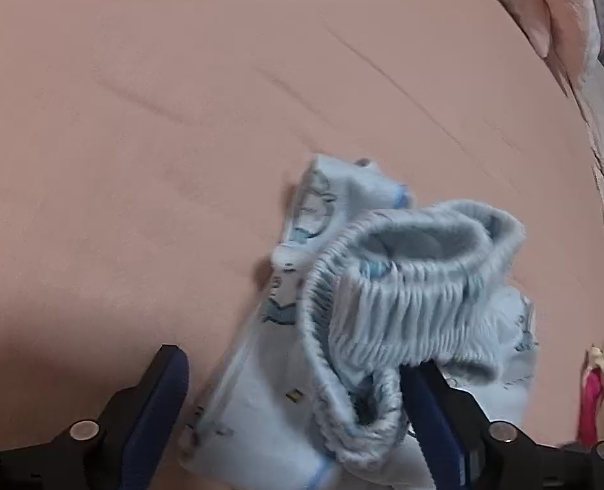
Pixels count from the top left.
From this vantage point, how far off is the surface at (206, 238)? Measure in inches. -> Approx. 5.5 inches.
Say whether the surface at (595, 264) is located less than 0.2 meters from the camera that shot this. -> No.
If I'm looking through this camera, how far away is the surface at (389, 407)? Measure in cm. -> Approx. 10.4 centimeters.
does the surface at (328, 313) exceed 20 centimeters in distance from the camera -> No.
